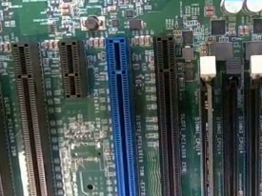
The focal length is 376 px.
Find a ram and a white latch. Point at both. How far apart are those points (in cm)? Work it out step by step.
Ram: pixel (208, 158), depth ~ 17.6 cm
White latch: pixel (208, 68), depth ~ 15.3 cm
Offset across the image ~ 3.8 cm
Depth offset = 17.6 - 15.3 = 2.3 cm
Distance = sqrt(offset across the image**2 + depth offset**2) = sqrt(3.8**2 + 2.3**2) = 4.4 cm
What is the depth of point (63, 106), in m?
0.175
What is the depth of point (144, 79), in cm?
17.2
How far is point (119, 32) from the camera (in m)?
0.168
